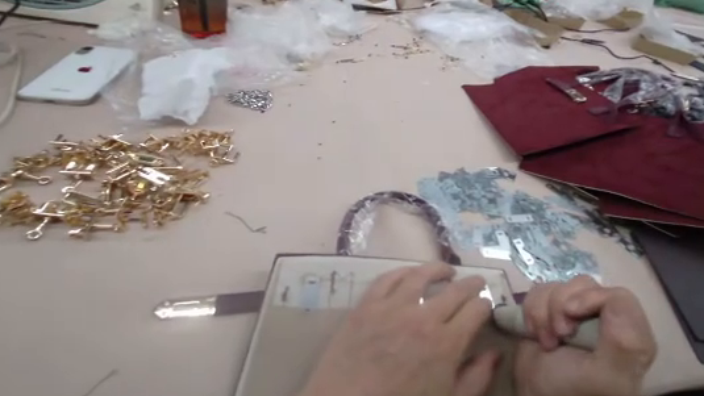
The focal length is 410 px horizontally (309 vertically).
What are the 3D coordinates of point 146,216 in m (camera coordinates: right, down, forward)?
(-0.185, 0.015, 0.438)

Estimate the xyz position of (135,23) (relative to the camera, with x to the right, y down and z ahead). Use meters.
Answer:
(-0.305, -0.315, 0.548)

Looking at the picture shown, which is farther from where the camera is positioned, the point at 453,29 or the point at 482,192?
the point at 453,29

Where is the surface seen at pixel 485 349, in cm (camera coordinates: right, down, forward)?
(10.7, 14.7, 37.8)

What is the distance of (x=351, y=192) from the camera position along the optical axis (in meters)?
0.492

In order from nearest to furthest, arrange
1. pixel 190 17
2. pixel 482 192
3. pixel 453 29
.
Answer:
pixel 482 192, pixel 190 17, pixel 453 29

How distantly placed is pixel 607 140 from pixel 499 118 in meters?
0.155

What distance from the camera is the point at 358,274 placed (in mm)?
393

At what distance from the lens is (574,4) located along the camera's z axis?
955 mm

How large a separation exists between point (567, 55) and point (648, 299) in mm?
685

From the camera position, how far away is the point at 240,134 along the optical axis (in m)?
0.519

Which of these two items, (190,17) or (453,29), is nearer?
(190,17)

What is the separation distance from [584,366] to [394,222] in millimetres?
213

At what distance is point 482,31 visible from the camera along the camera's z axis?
2.512ft

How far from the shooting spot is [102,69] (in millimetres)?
536

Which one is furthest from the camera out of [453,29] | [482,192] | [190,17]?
[453,29]

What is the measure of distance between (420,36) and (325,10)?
0.686ft

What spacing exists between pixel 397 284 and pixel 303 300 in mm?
74

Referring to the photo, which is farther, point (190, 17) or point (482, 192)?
point (190, 17)

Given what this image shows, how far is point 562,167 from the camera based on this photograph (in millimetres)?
528

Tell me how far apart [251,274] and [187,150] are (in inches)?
7.49

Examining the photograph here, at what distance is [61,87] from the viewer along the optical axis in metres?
0.523

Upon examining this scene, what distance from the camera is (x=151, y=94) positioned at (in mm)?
506
